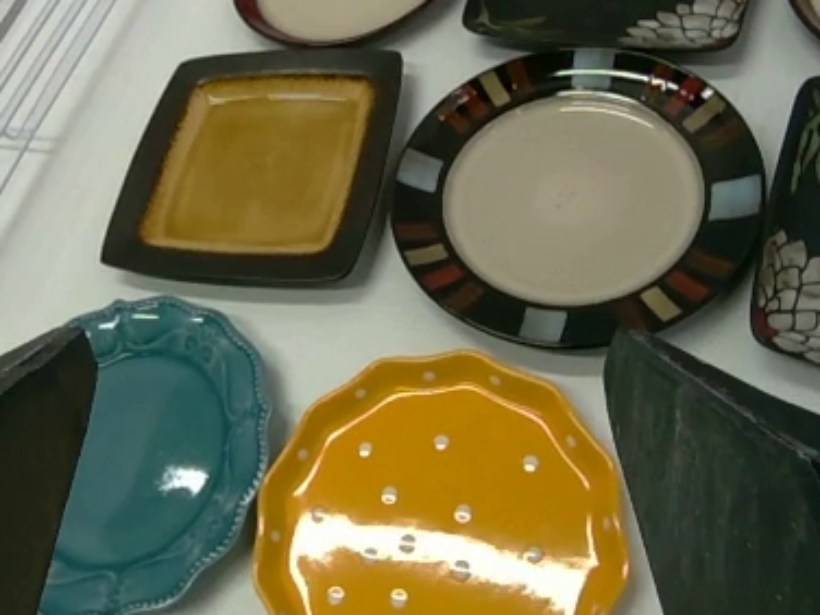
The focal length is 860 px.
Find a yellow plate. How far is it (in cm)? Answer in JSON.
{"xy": [450, 546], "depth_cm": 45.0}
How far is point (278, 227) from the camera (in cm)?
59.2
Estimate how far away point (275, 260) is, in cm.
56.5
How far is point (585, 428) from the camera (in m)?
0.452
